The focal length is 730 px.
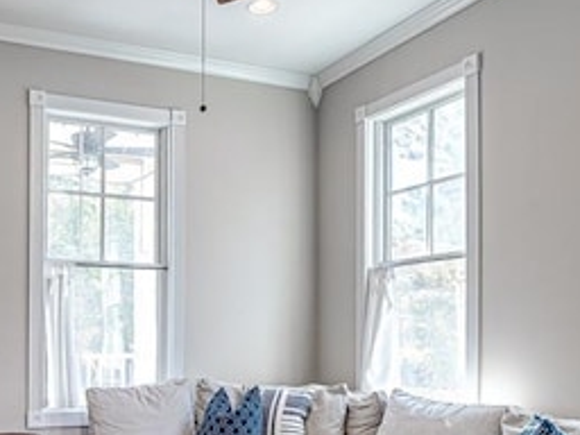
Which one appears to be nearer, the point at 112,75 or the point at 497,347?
the point at 497,347

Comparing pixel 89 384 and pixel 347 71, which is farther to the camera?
pixel 347 71

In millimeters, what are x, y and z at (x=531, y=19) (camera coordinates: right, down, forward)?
(1136, -928, 3976)

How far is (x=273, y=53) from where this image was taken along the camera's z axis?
5.09 metres

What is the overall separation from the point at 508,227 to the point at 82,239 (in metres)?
2.47

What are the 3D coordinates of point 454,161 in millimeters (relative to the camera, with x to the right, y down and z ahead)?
(907, -286, 4464)

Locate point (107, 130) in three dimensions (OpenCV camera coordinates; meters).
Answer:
(-1.20, -0.56, 4.75)

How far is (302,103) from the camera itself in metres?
5.53

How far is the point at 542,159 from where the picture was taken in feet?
12.5

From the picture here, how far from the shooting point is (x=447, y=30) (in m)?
4.49

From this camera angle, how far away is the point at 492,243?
4021 millimetres

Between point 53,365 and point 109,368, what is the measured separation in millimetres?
393

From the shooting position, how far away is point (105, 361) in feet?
14.7

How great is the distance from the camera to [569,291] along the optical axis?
3581 mm

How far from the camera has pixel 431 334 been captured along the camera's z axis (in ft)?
14.6

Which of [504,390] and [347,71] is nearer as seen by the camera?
[504,390]

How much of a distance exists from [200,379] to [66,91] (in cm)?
201

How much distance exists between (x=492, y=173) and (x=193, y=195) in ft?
6.20

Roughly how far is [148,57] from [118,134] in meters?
0.53

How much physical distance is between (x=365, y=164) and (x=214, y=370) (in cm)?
169

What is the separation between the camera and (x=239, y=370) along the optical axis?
4923mm
